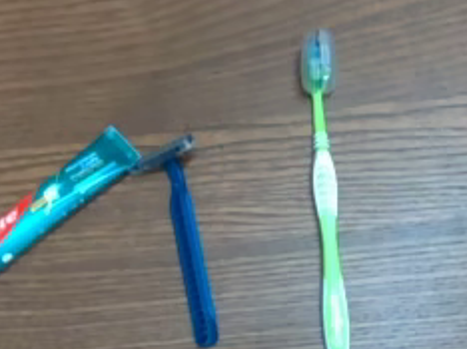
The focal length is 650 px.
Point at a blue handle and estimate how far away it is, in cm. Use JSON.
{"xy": [182, 202], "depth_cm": 36.1}
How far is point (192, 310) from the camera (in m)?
0.34
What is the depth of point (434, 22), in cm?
39.9
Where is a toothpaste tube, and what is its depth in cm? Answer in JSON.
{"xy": [108, 158], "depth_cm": 37.2}
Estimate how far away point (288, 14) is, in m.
0.41
